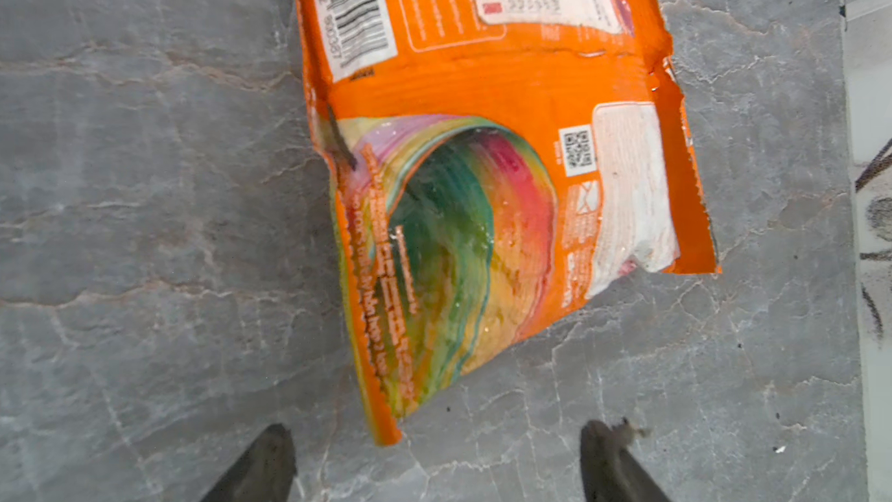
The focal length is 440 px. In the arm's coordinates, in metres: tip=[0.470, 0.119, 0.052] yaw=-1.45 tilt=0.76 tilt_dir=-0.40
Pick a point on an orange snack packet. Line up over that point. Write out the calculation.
Orange snack packet: at (500, 125)
Spot straight below the gripper: (370, 406)
Error right in the picture ≈ 0.016 m
Error up in the picture ≈ 0.069 m
Picture right, in the arm's axes = (cos(yaw), sin(yaw)) = (cos(-1.45), sin(-1.45)) = (0.121, -0.993)
Picture up, in the arm's axes = (-sin(yaw), cos(yaw)) = (0.993, 0.121)
Move = error right × picture right + error up × picture up = 0.016 × (0.121, -0.993) + 0.069 × (0.993, 0.121) = (0.070, -0.008) m
Goal = tip + move = (0.470, 0.119) + (0.070, -0.008) = (0.540, 0.111) m
Length of the move = √(0.070² + (-0.008)²) = 0.070 m
Lined up before moving (within 0.02 m)? 0.070 ≥ 0.02, so no
